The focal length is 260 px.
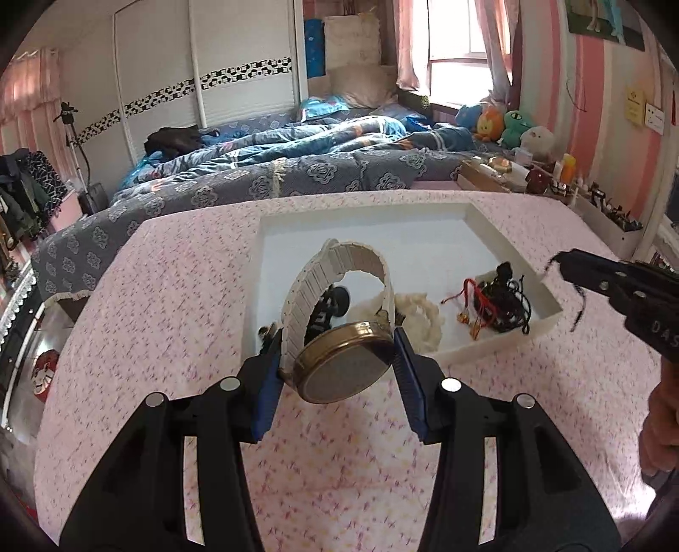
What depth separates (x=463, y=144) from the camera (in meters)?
0.927

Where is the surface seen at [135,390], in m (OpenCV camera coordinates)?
(-0.208, 0.122, 0.186)

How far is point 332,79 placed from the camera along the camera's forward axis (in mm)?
2085

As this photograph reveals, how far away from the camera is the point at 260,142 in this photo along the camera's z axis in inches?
51.85

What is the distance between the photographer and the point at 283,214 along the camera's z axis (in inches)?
14.11

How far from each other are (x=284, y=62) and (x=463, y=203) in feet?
8.120

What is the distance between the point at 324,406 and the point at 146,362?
197 millimetres

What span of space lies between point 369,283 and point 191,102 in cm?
277.0

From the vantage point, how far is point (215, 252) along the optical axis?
0.351 m

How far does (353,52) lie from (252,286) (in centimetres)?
274.7

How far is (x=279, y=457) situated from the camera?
0.521 feet

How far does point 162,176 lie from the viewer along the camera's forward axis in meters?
1.298

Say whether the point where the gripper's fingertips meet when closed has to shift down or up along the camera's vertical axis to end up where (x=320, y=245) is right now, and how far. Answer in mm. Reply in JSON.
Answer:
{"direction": "up", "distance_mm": 69}

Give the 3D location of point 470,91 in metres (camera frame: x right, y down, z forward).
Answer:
(0.950, -1.293, 1.387)

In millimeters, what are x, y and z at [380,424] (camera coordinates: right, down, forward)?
(33, 121, 180)

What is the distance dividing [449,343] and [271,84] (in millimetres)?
2652

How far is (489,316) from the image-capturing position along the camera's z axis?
0.237m

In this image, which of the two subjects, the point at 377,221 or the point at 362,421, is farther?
the point at 377,221

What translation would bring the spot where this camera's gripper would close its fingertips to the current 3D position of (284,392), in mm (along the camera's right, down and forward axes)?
(-46, 69, 72)

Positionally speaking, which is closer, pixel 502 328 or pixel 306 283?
pixel 306 283

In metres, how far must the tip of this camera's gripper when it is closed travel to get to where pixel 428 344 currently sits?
0.122

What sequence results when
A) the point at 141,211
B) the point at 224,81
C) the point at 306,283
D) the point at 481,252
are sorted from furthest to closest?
1. the point at 224,81
2. the point at 141,211
3. the point at 481,252
4. the point at 306,283

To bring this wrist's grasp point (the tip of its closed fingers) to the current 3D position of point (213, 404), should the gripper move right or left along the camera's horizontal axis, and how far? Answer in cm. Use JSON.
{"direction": "left", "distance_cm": 3.6}

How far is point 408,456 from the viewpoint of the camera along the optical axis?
0.158 metres

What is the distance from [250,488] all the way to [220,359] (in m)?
0.127

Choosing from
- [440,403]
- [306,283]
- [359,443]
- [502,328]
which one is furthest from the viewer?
[502,328]

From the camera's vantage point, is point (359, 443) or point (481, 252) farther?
point (481, 252)
